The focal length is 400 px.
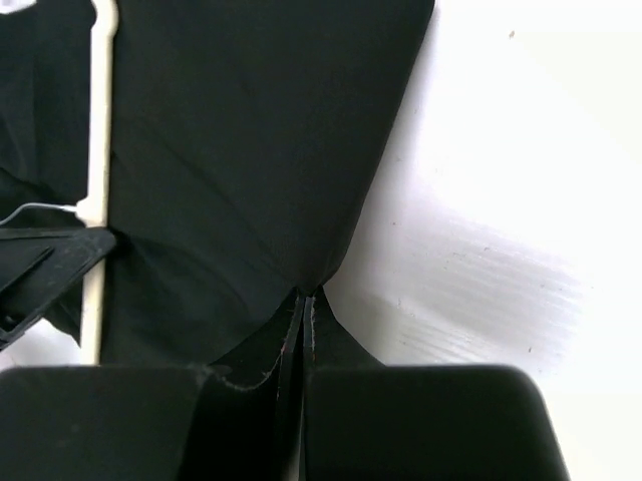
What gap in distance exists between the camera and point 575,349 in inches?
5.85

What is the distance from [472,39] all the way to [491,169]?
2.07 inches

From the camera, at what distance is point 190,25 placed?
0.715 ft

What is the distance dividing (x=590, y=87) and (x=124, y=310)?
281mm

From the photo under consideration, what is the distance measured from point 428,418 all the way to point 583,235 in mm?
144

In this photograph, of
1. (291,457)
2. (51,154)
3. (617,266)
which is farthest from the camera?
(51,154)

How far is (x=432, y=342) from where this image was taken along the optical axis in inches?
7.01

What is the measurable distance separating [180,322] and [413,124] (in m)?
0.176

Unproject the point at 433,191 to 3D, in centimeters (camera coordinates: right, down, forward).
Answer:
(4.8, -2.2, 17.1)

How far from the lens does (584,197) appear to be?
14.3 cm

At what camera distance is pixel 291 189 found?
197 mm

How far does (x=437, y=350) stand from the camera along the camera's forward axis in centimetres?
17.7

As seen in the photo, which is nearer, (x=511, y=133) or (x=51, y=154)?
(x=511, y=133)

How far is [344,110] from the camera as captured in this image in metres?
0.181

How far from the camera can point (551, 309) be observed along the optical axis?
0.497 ft

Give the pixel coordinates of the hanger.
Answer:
(97, 151)

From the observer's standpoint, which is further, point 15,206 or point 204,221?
point 15,206

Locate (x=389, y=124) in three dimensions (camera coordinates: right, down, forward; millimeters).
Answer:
(30, -53, 175)
